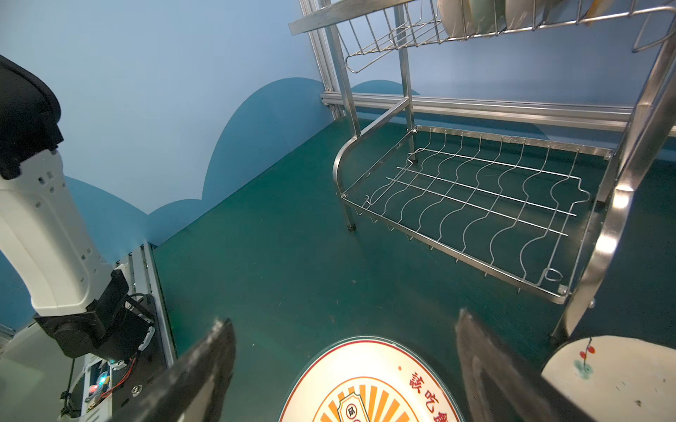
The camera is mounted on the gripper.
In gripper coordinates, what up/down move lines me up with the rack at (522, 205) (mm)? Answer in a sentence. In the gripper's frame, the vertical correction needed to align with the rack at (522, 205) is 98 mm down.
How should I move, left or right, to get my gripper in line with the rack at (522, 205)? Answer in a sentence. Relative to the end effector, the rack at (522, 205) falls on the right.
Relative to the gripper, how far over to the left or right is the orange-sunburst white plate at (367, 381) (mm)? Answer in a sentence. The sideways correction needed to align the end effector with the orange-sunburst white plate at (367, 381) is 33 mm right.
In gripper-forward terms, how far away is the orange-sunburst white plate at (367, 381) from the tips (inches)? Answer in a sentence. Looking down the gripper's axis, the fingertips are behind the orange-sunburst white plate at (367, 381) by 3.9 in.
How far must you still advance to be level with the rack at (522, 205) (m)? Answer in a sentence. Along the gripper's pointing direction, the rack at (522, 205) lies ahead of the fingertips by 0.284 m.
